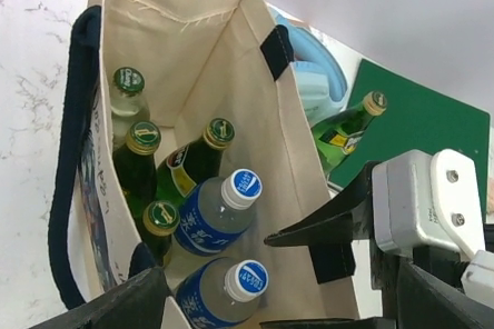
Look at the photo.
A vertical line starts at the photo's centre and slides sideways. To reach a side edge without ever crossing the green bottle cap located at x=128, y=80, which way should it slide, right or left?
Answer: right
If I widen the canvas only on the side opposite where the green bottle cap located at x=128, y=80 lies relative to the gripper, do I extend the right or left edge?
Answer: right
